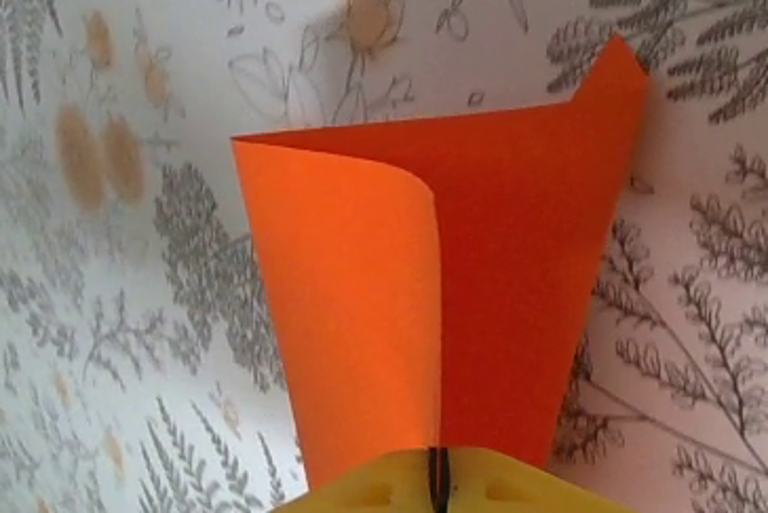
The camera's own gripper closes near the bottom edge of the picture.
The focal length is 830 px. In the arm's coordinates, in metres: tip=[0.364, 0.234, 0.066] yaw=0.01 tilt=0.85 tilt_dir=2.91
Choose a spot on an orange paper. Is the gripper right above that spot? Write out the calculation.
Orange paper: at (372, 245)
Going straight down, the gripper lands at: (689, 344)
Gap right in the image ≈ -0.030 m
Gap up in the image ≈ 0.018 m
Image right, in the arm's axes = (cos(yaw), sin(yaw)) = (cos(0.01), sin(0.01)) = (1.000, 0.010)
Image up, in the arm's axes = (-sin(yaw), cos(yaw)) = (-0.010, 1.000)
Move = gap right × image right + gap up × image up = -0.030 × (1.000, 0.010) + 0.018 × (-0.010, 1.000) = (-0.030, 0.018) m
Target = tip + move = (0.364, 0.234) + (-0.030, 0.018) = (0.334, 0.252) m
Length of the move = √((-0.030)² + 0.018²) = 0.035 m
Lined up (within 0.02 m)? 0.035 ≥ 0.02, so no
